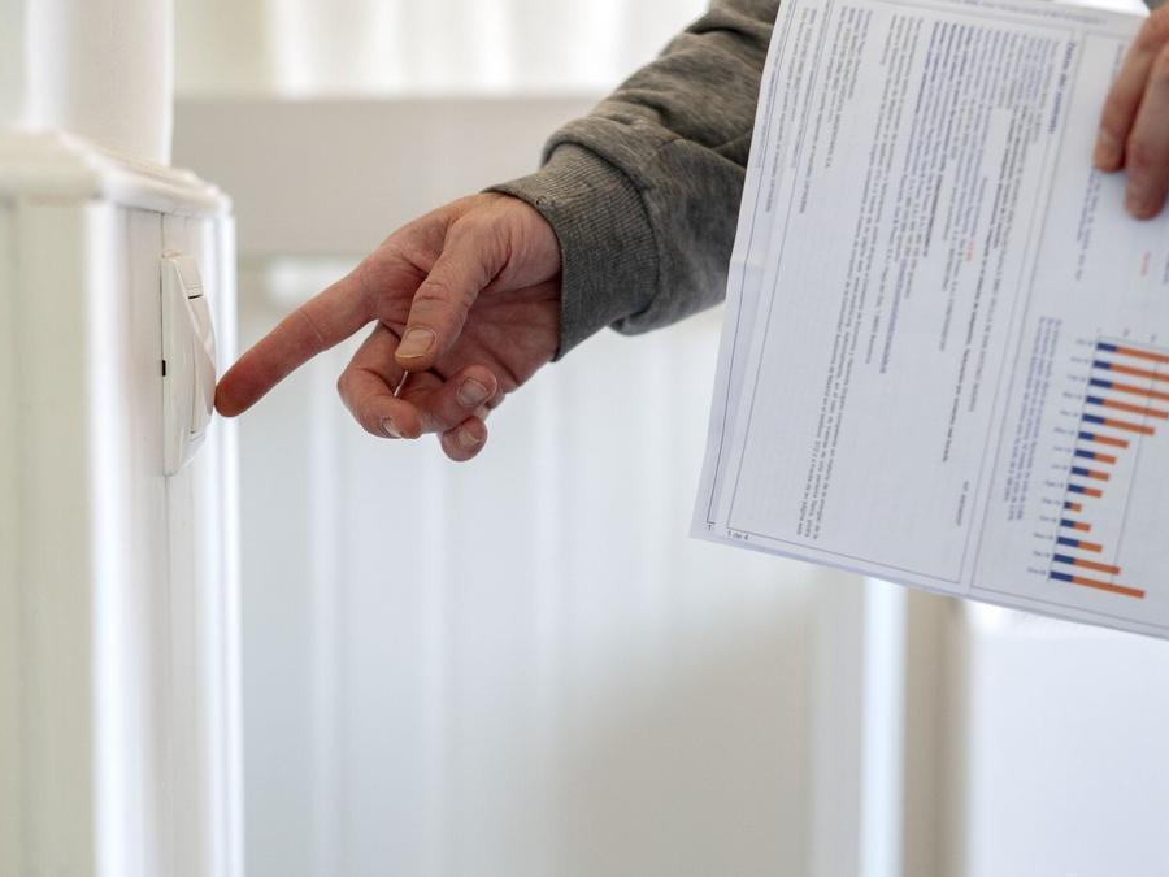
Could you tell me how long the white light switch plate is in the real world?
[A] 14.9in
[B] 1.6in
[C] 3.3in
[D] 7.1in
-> [C] 3.3in
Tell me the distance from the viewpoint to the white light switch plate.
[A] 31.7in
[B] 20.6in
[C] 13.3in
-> [A] 31.7in
